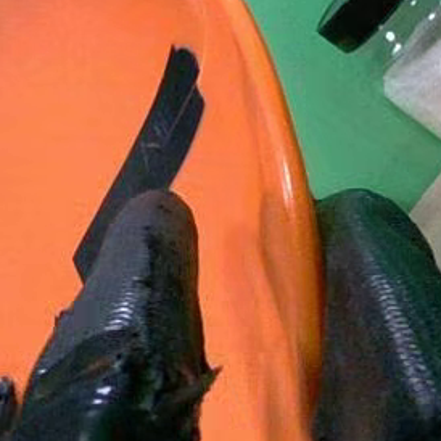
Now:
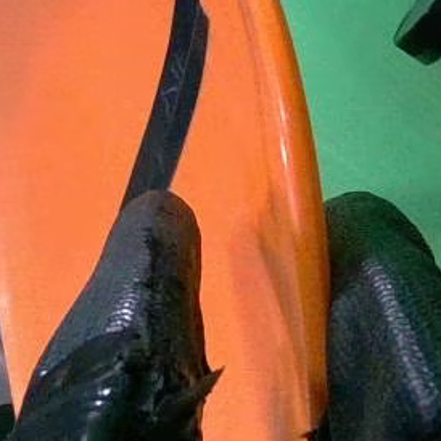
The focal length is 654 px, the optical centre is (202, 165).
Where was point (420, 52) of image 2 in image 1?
[341, 40]
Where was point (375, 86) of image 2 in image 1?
[301, 73]
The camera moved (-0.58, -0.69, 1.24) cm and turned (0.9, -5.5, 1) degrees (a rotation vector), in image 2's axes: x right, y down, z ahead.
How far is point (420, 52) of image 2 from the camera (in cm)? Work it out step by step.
Match in image 1: (341, 40)
Lens distortion: small
Corrected for the turn = (341, 40) rotated by (-0.9, 5.5, -1) degrees = (405, 45)
Shift in x = 405 - 420 = -15 px
Pixels from centre = 405 - 202 = 203 px
Depth = (focal length × move right - pixels from centre × move ahead) / shift = (654 × (-0.58) - 203 × 1.24) / (-15) = (-379.32 - 251.72) / (-15) = -631.04 / (-15) = 42.1 cm
